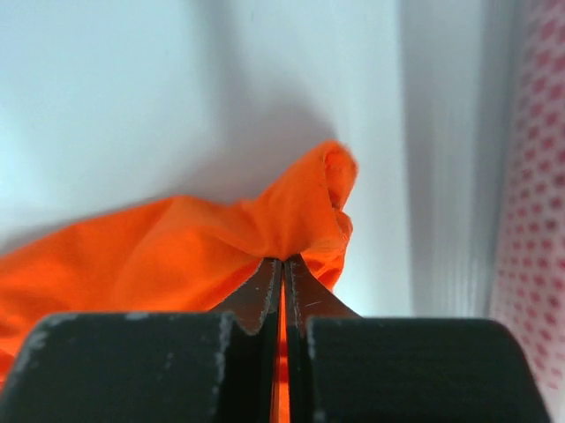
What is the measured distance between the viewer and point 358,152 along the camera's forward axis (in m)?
0.186

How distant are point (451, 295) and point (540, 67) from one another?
15.6 cm

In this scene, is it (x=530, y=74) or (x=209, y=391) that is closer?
(x=209, y=391)

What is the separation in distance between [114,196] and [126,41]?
0.079m

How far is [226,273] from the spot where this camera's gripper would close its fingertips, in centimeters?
4.1

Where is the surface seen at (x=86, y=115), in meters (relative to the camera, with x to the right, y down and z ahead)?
(-0.097, -0.048, 0.165)

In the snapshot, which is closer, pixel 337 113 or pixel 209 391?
pixel 209 391

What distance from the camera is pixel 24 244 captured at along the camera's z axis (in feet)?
0.643

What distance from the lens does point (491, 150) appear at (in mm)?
191

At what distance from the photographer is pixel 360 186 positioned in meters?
0.196

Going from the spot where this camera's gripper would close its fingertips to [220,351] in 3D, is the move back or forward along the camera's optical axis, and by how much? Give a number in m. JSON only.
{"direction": "back", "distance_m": 0.115}

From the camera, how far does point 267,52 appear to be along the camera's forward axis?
0.158m

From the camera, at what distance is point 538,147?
15.1 cm

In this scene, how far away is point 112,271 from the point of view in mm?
195

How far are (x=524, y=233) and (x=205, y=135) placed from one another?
0.553ft

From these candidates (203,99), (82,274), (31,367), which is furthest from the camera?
(82,274)

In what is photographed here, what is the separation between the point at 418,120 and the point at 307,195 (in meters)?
0.078

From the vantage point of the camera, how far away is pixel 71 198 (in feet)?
0.606

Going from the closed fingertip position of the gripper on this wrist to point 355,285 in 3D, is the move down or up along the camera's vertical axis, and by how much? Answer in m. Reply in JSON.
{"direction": "down", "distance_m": 0.031}

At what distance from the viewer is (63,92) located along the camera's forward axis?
16.0 cm

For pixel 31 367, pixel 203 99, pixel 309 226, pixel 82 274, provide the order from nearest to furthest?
pixel 31 367 < pixel 309 226 < pixel 203 99 < pixel 82 274

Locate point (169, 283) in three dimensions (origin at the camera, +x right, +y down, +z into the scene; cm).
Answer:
(-6.2, 3.7, 18.3)

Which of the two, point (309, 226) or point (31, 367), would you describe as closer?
point (31, 367)

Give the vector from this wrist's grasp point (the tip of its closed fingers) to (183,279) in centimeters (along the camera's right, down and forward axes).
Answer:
(-5.3, 1.8, 3.2)

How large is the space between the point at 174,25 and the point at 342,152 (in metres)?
0.096

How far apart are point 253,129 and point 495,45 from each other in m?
0.124

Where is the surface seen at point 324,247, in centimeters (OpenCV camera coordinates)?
(1.6, 1.4, 14.6)
